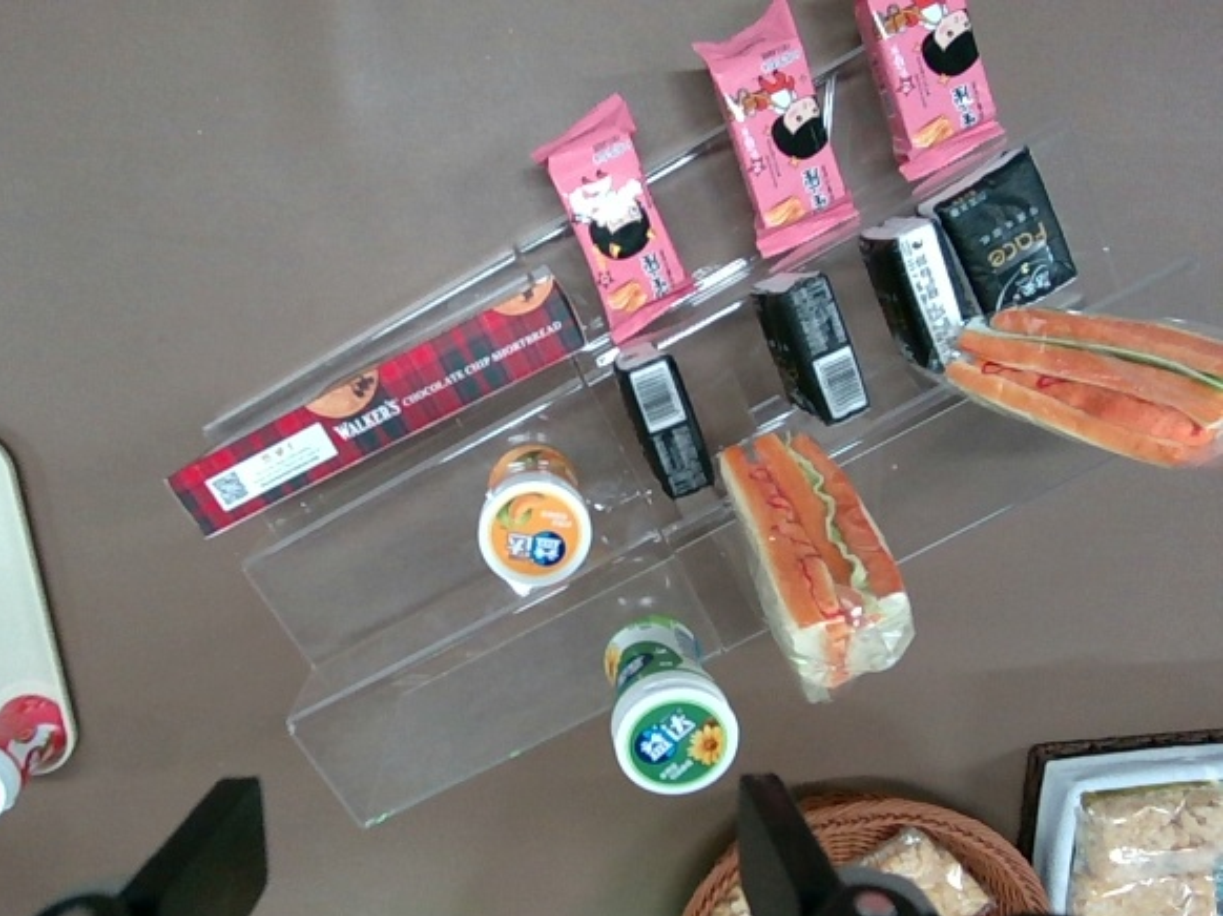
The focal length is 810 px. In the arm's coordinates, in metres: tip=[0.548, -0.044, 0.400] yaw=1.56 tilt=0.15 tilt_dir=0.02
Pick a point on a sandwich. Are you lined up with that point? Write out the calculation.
Sandwich: pixel (824, 568)
Spot straight below the gripper: (538, 475)
Offset right in the image ≈ 0.119 m
Offset up in the image ≈ -0.027 m
Image right, in the arm's axes = (cos(yaw), sin(yaw)) = (cos(1.56), sin(1.56)) = (0.011, 1.000)
Image up, in the arm's axes = (-sin(yaw), cos(yaw)) = (-1.000, 0.011)
Move = offset right × image right + offset up × image up = 0.119 × (0.011, 1.000) + (-0.027) × (-1.000, 0.011) = (0.028, 0.119) m
Target = tip + move = (0.548, -0.044) + (0.028, 0.119) = (0.576, 0.075) m
Length of the move = √(0.028² + 0.119²) = 0.122 m
Lined up (within 0.02 m)? 0.122 ≥ 0.02, so no
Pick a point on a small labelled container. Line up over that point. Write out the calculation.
Small labelled container: pixel (534, 534)
Spot straight below the gripper: (538, 475)
Offset right in the image ≈ -0.003 m
Offset up in the image ≈ -0.027 m
Image right, in the arm's axes = (cos(yaw), sin(yaw)) = (cos(1.56), sin(1.56)) = (0.011, 1.000)
Image up, in the arm's axes = (-sin(yaw), cos(yaw)) = (-1.000, 0.011)
Move = offset right × image right + offset up × image up = -0.003 × (0.011, 1.000) + (-0.027) × (-1.000, 0.011) = (0.027, -0.003) m
Target = tip + move = (0.548, -0.044) + (0.027, -0.003) = (0.575, -0.047) m
Length of the move = √(0.027² + (-0.003)²) = 0.027 m
Lined up already (within 0.02 m)? 0.027 ≥ 0.02, so no
